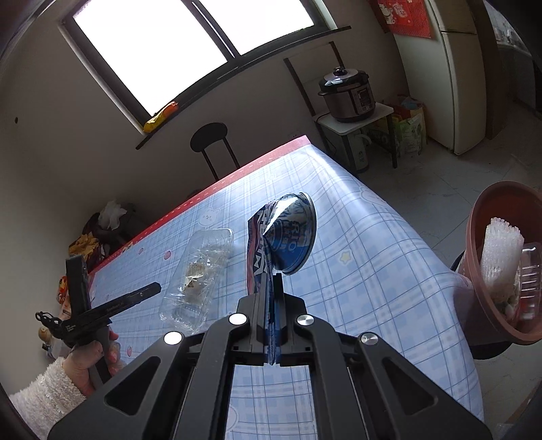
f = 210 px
point column 262, row 173 depth value (cm): 45.0
point column 404, row 158 depth value (cm): 118.2
point column 394, row 227 depth value (cm): 20.0
